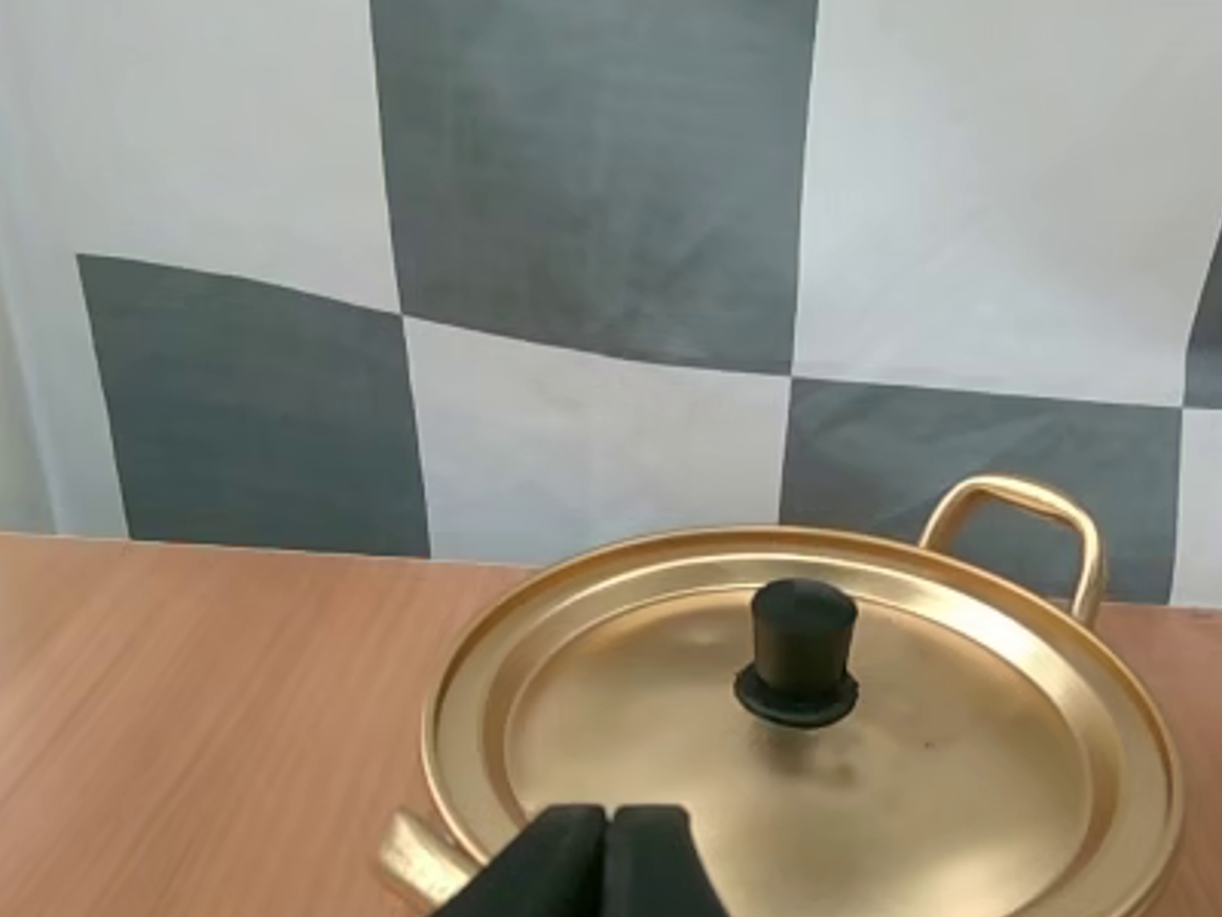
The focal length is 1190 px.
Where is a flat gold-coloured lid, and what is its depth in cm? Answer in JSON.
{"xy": [966, 787], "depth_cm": 25.3}
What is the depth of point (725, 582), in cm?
33.4
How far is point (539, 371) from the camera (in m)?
0.461
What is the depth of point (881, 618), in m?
0.326
